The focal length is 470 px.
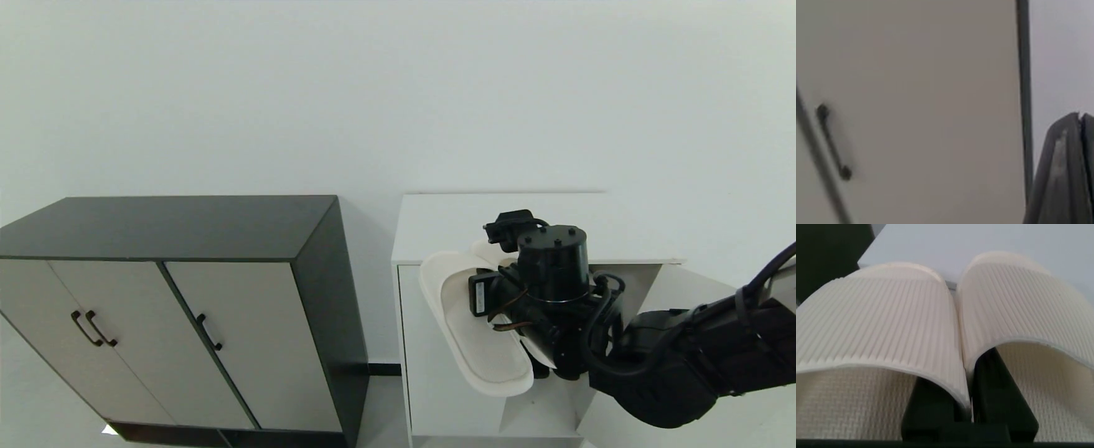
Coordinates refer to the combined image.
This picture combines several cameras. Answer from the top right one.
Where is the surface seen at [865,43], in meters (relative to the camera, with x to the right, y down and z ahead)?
(-0.074, -0.066, 0.487)

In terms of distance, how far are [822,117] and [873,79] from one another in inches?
2.93

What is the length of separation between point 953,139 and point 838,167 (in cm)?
14.0

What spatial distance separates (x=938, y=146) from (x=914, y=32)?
0.140 metres

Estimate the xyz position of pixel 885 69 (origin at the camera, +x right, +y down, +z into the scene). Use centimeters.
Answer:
(-5.7, -4.2, 50.1)

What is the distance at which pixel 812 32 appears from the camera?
1.600 feet

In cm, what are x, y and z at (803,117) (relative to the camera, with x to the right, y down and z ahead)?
(-14.8, 0.8, 54.6)

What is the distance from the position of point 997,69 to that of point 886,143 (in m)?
0.159

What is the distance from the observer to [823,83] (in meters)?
0.518

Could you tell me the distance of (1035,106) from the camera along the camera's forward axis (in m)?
0.795

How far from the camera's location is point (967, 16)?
18.06 inches

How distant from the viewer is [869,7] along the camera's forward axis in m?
0.467

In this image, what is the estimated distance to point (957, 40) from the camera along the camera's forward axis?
473mm

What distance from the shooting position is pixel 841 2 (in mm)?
467

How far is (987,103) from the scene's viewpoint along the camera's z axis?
0.509 metres

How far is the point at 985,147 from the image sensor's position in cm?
54.1

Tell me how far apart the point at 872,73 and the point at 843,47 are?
3.6 cm

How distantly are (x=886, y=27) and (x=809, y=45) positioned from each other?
0.079m
